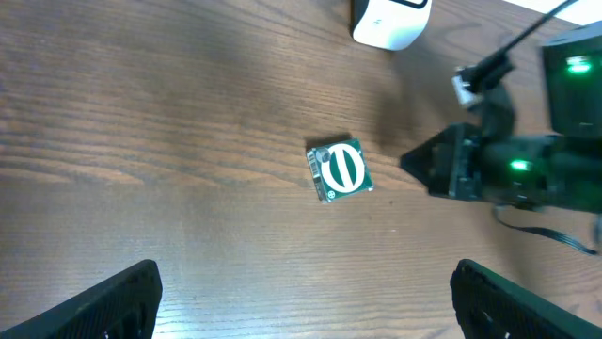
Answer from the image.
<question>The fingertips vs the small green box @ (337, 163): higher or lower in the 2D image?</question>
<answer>Lower.</answer>
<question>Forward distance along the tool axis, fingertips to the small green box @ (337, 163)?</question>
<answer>Approx. 24.5cm.</answer>
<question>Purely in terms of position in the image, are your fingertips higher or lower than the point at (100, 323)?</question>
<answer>Higher.</answer>
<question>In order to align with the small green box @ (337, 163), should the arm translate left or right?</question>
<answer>Right.</answer>
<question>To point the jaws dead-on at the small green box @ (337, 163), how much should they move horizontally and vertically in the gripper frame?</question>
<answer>Right: 3.8cm / down: 7.4cm.</answer>
